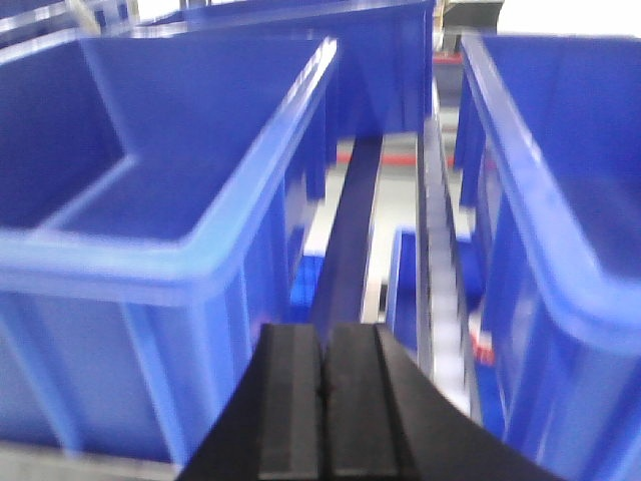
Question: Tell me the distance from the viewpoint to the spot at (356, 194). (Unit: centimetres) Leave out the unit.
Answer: 56.1

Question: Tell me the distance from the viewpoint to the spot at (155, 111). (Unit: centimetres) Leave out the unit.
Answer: 66.7

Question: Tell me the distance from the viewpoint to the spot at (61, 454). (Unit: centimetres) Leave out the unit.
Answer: 30.2

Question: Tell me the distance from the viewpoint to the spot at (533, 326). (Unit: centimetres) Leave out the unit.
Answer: 24.7

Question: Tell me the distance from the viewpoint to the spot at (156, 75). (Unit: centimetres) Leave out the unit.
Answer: 63.8

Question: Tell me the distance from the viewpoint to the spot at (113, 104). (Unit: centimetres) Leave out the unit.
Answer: 67.4

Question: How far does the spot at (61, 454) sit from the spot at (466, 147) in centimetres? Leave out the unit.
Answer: 44.5

